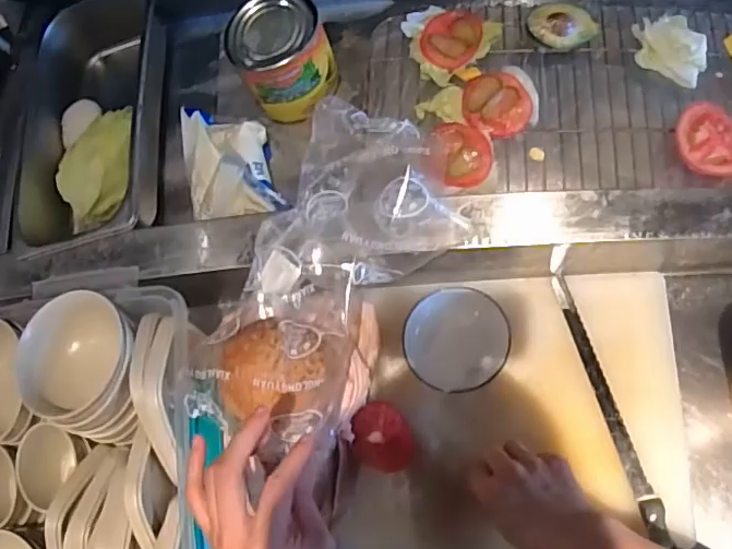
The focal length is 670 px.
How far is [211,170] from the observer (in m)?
0.675

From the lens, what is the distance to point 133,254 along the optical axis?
62.7 cm

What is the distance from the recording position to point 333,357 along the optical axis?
1.820 ft

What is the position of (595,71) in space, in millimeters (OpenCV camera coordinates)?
(225, -217, 644)

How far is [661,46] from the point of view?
1.998ft

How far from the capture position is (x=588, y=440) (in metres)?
0.572

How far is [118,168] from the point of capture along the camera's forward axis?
67.7 cm

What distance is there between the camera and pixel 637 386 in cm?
58.6

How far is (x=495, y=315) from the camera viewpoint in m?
0.614

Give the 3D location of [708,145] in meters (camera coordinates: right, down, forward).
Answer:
(0.315, -0.131, 0.568)

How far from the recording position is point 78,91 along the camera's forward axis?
788 mm

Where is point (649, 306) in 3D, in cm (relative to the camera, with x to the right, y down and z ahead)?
(27.5, 2.9, 61.0)

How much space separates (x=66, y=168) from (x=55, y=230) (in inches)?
2.71
